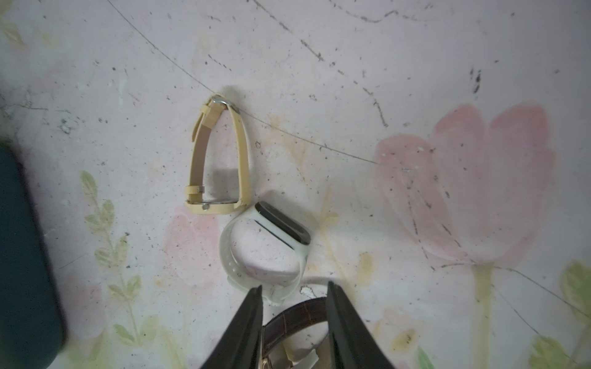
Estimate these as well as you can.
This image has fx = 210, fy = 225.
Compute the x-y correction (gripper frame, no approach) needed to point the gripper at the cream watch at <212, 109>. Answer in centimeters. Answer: left 5.7 / up 6.4
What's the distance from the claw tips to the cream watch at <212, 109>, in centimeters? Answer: 12.3
